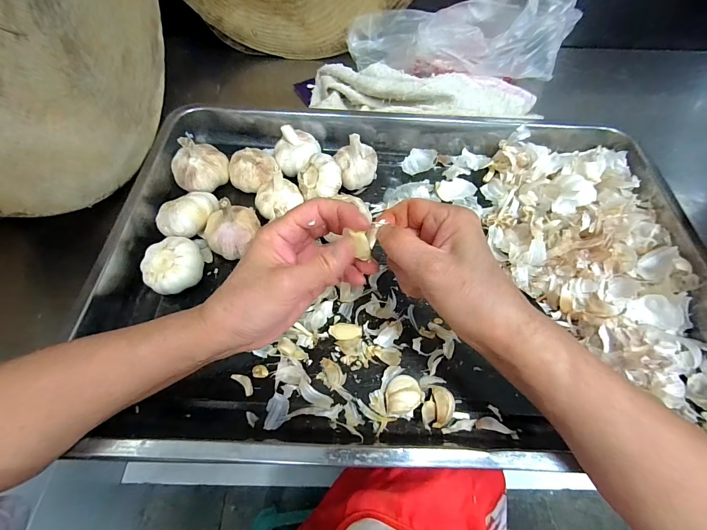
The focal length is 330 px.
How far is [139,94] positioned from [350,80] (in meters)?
0.28

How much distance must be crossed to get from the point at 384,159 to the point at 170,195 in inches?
10.57

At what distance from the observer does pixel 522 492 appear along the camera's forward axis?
925 mm

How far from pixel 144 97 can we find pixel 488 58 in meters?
0.47

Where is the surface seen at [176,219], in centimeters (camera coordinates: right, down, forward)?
(-17.8, -4.6, 32.9)

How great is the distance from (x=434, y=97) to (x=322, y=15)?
0.24 meters

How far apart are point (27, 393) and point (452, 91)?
0.50m

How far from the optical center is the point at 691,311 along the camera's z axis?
12.58 inches

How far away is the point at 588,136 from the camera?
1.447 ft

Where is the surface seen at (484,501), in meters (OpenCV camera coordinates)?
(0.153, 0.275, 0.381)

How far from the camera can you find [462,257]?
20.3 centimetres

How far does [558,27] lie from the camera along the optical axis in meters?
0.45

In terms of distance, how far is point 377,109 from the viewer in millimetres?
458

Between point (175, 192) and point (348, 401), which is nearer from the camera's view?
point (348, 401)

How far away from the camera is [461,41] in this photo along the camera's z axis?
1.426 ft

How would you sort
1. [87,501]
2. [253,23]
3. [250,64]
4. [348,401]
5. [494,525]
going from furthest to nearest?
[87,501] → [250,64] → [253,23] → [494,525] → [348,401]

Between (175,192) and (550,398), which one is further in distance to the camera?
(175,192)

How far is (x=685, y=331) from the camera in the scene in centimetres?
31.9

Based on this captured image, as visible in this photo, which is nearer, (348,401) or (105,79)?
(348,401)

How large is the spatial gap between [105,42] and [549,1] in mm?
541

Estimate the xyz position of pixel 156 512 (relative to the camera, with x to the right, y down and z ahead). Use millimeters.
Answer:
(-528, 663, 879)

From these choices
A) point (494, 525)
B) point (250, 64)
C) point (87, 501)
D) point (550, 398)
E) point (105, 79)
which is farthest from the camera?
point (87, 501)

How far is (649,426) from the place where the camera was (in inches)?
7.29
